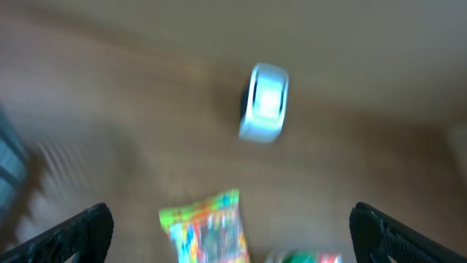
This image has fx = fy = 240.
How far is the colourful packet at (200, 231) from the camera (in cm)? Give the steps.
Physical size ≈ 12.4 cm
Edges: (168, 237), (241, 225)
Size in the image = √((241 - 168)² + (237 - 225)²) = 74 px
Depth = focal length · physical size / size in the image = 240 · 12.4 / 74 = 40.2 cm
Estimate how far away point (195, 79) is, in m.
0.547
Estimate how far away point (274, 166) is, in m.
0.520
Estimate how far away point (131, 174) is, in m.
0.413
